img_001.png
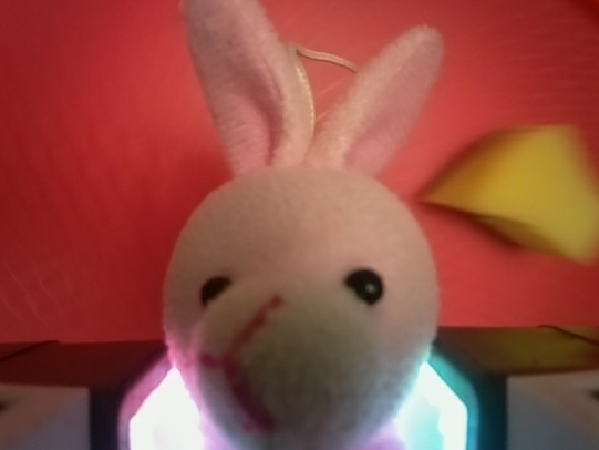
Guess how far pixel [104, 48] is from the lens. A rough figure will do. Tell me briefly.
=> Roughly 14 cm from the viewpoint.
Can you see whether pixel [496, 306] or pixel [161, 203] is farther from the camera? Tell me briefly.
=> The more distant is pixel [496, 306].
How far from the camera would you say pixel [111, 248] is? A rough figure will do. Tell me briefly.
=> Approximately 15 cm.
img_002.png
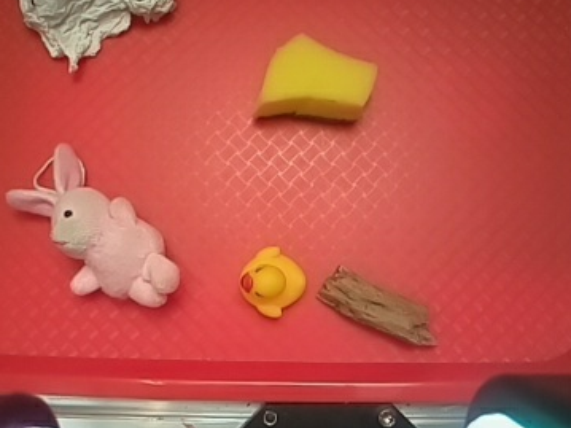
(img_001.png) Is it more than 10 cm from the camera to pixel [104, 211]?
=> yes
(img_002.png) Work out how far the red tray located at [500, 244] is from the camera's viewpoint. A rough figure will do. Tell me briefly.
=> Around 31 cm.
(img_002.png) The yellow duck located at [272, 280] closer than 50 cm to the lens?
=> yes
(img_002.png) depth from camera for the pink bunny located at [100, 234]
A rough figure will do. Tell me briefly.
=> 28 cm from the camera.
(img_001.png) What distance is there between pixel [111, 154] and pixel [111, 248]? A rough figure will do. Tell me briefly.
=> 4 cm
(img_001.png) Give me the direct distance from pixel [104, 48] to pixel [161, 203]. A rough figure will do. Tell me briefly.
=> It's about 6 cm.
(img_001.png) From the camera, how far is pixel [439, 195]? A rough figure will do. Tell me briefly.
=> That's 17 cm.
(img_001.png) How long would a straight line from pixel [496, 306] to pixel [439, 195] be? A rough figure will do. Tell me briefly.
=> It's about 7 cm.
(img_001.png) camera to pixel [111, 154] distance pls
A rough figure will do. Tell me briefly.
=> Approximately 14 cm.
